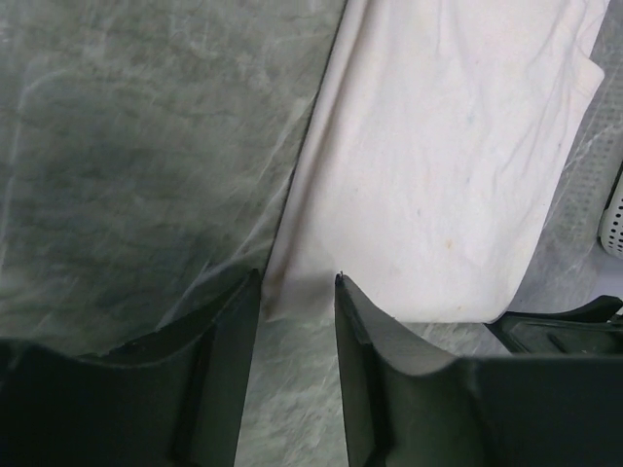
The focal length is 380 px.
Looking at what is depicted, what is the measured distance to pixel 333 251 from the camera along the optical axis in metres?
0.16

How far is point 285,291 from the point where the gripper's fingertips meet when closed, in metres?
0.007

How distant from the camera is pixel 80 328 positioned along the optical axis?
0.11 m

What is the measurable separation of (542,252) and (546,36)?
0.806ft

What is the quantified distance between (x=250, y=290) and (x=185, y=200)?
1.44 inches

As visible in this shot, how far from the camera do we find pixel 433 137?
0.610 feet

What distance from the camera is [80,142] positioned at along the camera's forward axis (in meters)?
0.10

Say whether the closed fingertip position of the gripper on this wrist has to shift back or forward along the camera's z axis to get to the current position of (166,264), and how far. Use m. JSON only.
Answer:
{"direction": "back", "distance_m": 0.023}

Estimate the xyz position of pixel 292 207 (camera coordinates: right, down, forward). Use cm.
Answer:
(-0.7, -1.1, 15.1)

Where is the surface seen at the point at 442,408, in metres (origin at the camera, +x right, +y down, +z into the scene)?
(0.013, 0.017, 0.037)

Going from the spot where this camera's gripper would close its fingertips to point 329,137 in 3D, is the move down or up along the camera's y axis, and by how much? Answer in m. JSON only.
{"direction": "up", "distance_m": 0.056}

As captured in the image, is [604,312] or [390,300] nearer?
[390,300]

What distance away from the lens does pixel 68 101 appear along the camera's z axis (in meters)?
0.10

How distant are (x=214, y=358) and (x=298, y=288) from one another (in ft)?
0.24

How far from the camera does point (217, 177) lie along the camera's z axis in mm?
130

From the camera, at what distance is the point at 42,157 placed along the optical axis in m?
0.10

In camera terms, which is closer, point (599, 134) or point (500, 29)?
point (500, 29)

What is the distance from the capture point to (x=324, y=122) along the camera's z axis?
149mm

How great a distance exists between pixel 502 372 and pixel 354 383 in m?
0.05

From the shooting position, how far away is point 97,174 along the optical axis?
10.5 centimetres

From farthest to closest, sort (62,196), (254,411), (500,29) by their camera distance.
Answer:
(500,29) → (254,411) → (62,196)

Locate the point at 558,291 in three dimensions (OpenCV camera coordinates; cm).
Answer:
(32.7, 7.3, 49.7)

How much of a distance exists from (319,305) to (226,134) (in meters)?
0.08

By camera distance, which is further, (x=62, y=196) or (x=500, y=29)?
(x=500, y=29)

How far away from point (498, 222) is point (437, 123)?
0.11 meters

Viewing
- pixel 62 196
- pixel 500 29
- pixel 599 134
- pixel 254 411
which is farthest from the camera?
pixel 599 134

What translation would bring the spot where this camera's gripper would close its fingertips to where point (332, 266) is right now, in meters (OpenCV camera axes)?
(0.015, -0.005, 0.014)
